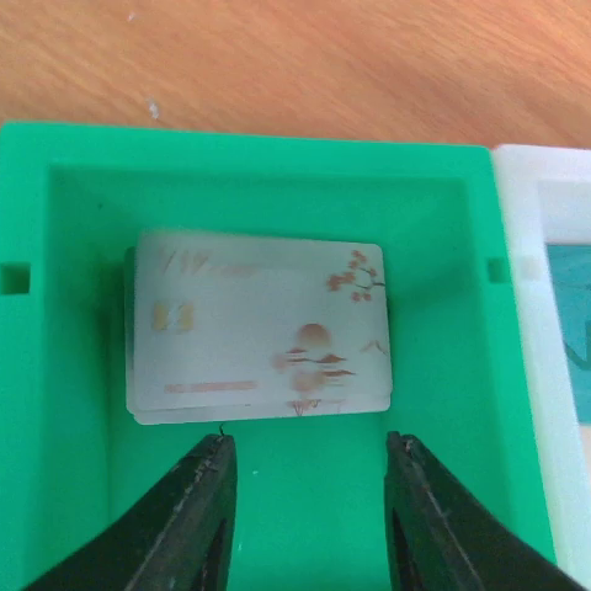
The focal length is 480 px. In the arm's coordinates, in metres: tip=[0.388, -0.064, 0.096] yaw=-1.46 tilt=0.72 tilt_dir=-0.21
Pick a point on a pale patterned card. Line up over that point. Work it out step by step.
Pale patterned card: pixel (255, 326)
Where the gripper would land: (250, 434)
Error right in the image ≈ -0.002 m
Error up in the image ≈ 0.036 m
Image right, in the arm's axes = (cos(yaw), sin(yaw)) = (cos(-1.46), sin(-1.46)) = (0.111, -0.994)
Image up, in the arm's axes = (-sin(yaw), cos(yaw)) = (0.994, 0.111)
Move = error right × image right + error up × image up = -0.002 × (0.111, -0.994) + 0.036 × (0.994, 0.111) = (0.036, 0.006) m
New position = tip + move = (0.388, -0.064) + (0.036, 0.006) = (0.424, -0.058) m
Distance to move = √(0.036² + 0.006²) = 0.036 m
Already lined up (within 0.02 m)? 0.036 ≥ 0.02, so no
